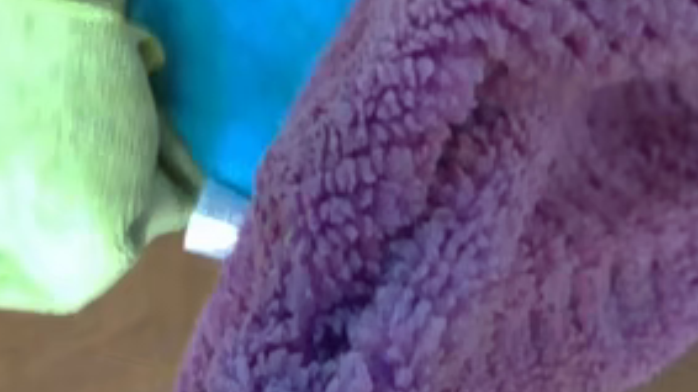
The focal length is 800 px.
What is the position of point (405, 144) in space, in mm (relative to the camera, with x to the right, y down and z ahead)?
(5, -5, 72)

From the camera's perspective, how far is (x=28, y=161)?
243mm

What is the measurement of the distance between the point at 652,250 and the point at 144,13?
227mm

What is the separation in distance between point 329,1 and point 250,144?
0.205 feet

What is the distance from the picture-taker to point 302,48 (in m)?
0.30

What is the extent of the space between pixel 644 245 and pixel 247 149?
0.629 ft

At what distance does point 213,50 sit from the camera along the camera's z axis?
0.29 m

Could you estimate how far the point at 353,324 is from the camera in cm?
7.1

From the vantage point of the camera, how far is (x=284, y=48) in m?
0.29

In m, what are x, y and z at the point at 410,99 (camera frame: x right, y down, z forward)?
(0.005, -0.009, 0.072)

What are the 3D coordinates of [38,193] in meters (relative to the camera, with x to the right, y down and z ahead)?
(-0.096, -0.001, 0.241)

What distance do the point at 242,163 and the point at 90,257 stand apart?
0.07 m

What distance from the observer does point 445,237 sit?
0.07 meters

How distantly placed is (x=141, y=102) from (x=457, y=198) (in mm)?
190

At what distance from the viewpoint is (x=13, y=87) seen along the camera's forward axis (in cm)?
24.7

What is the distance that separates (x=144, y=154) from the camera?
248mm

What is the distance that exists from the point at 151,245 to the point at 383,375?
0.898ft

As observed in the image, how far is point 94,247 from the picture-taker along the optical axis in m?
0.24
